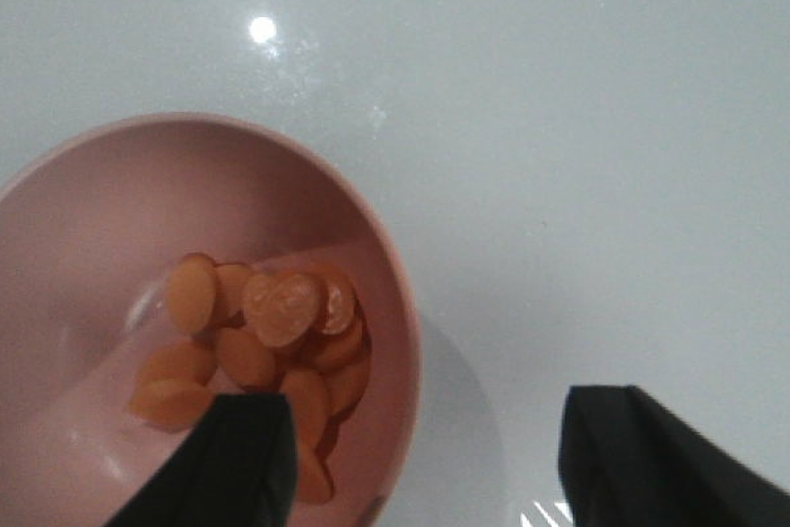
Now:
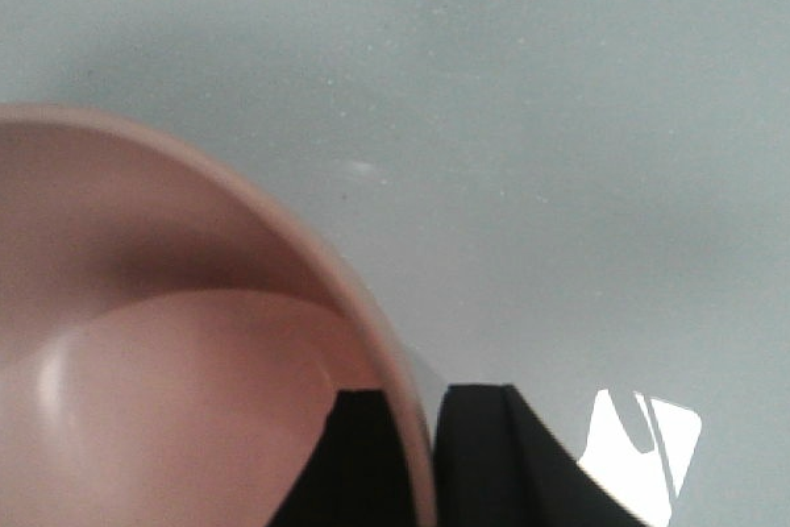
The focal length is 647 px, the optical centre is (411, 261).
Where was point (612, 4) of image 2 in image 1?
[289, 12]
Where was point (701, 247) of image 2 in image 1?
[388, 145]
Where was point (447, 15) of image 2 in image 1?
[182, 43]
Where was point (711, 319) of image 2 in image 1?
[409, 190]
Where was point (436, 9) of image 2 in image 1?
[174, 41]
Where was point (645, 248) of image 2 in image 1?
[353, 156]
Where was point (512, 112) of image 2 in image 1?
[241, 92]
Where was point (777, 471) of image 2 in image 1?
[485, 281]
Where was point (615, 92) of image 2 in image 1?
[305, 63]
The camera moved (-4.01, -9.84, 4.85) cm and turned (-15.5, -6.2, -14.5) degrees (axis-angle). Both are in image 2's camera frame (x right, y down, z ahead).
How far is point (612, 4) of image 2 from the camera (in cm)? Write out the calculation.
In image 1: (289, 12)
Lens distortion: small
Without the rotation = (289, 12) rotated by (15.5, 6.2, 14.5) degrees = (446, -232)
Disparity in y = -232 − 4 = -236 px
Pixels from centre = -232 − 261 = -493 px
Depth = (focal length × move down − pixels from centre × move ahead) / disparity = (647 × (-9.84) − (-493) × 4.85) / (-236) = (-6366.48 − (-2391.05)) / (-236) = -3975.43 / (-236) = 16.8 cm
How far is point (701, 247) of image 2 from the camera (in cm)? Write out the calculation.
In image 1: (388, 145)
Lens distortion: small
Without the rotation = (388, 145) rotated by (15.5, 6.2, 14.5) degrees = (515, -42)
Disparity in y = -42 − 247 = -289 px
Pixels from centre = -42 − 261 = -303 px
Depth = (focal length × move down − pixels from centre × move ahead) / disparity = (647 × (-9.84) − (-303) × 4.85) / (-289) = (-6366.48 − (-1469.55)) / (-289) = -4896.93 / (-289) = 16.9 cm
